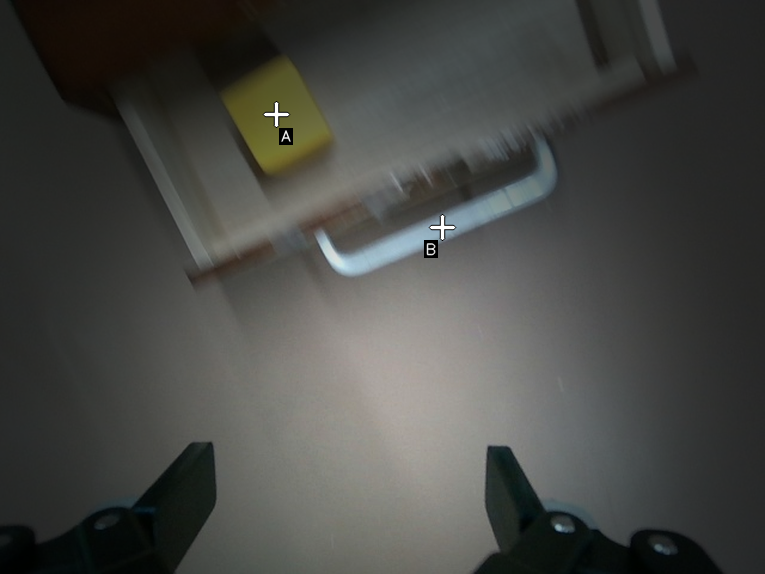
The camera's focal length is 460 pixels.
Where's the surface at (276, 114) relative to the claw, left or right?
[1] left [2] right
1
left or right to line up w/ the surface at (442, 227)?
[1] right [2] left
1
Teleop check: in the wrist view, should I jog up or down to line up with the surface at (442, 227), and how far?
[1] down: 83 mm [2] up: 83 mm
2
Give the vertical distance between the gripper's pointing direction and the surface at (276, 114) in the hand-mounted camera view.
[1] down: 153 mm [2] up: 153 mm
2
